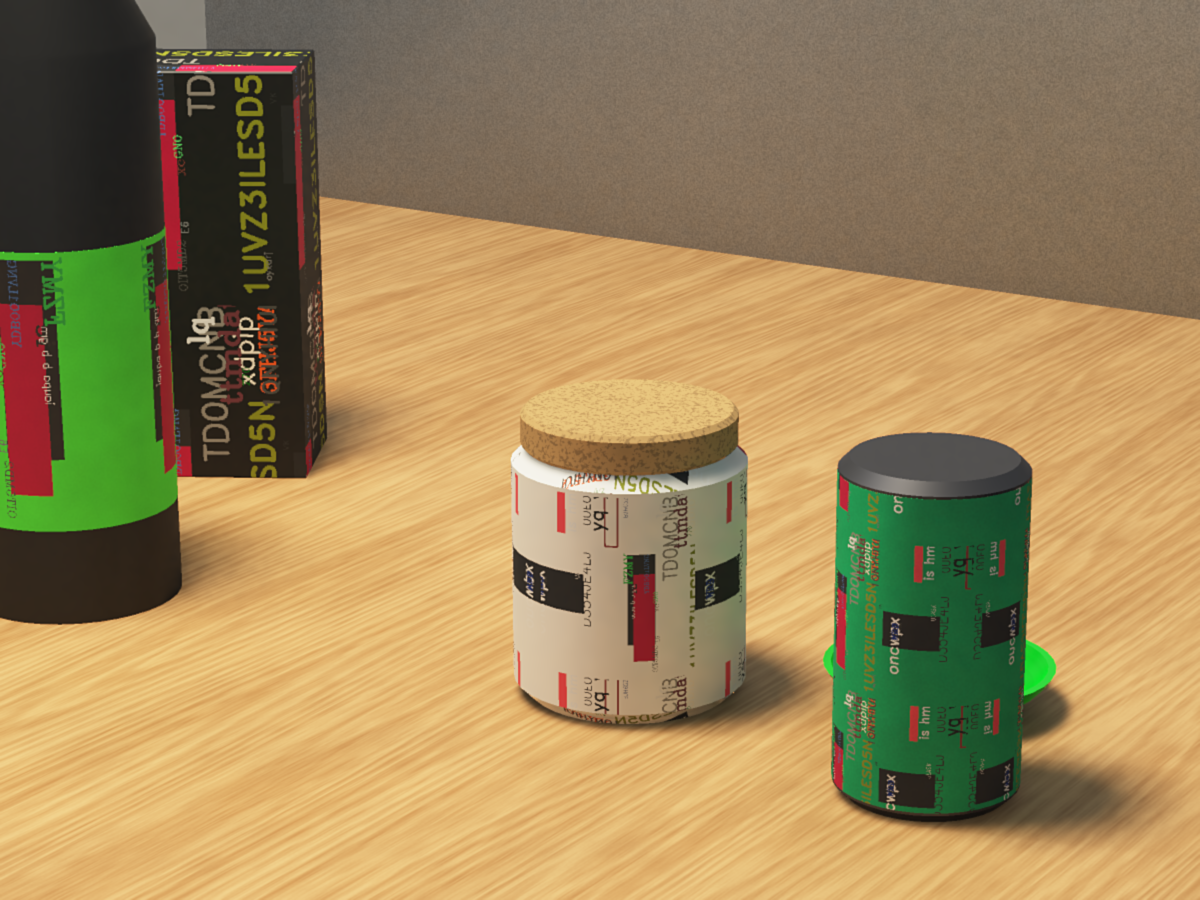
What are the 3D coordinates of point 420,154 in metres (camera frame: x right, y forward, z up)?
(-0.120, 1.949, 0.197)

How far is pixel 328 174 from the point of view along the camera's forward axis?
1997 millimetres

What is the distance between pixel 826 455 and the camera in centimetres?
141.5

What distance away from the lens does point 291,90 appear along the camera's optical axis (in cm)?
132.8

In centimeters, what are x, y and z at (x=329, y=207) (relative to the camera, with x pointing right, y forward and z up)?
(-18.2, 197.1, 16.3)

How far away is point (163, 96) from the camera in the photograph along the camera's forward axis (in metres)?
1.333

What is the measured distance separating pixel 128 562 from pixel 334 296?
553 millimetres

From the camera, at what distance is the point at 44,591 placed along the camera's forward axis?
3.899ft

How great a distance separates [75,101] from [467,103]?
0.796 m

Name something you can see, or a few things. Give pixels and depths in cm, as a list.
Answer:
- can (930, 625): 97.6 cm
- jar (629, 550): 106.1 cm

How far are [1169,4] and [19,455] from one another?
758 mm

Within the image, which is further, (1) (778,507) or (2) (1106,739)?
(1) (778,507)

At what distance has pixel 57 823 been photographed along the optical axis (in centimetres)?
100.3

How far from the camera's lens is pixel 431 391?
5.015ft

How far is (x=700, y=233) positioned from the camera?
1.840 metres

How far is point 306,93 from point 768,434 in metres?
0.284

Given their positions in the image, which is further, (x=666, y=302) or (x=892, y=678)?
(x=666, y=302)
